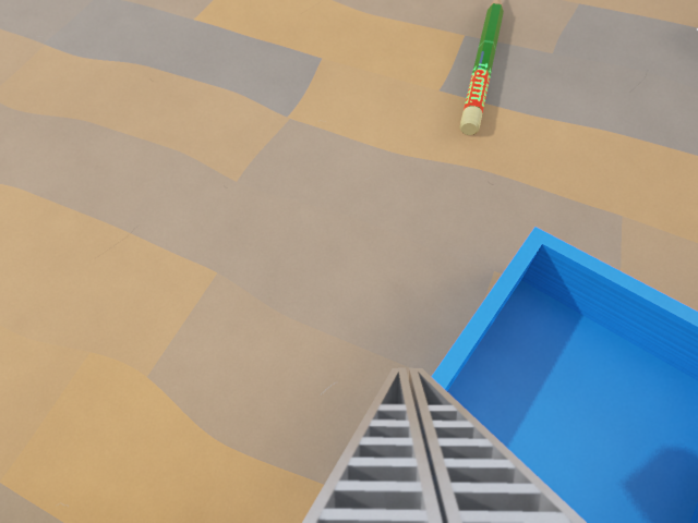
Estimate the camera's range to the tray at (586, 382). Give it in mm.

About 167 millimetres from the camera.

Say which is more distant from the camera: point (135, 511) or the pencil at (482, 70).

The pencil at (482, 70) lies farther out.

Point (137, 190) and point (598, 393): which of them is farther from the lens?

Point (137, 190).

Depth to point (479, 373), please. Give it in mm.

Depth: 170 millimetres.

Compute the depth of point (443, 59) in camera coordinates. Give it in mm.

It's roughly 266 millimetres from the lens.

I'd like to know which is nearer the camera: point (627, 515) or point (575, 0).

The nearer one is point (627, 515).

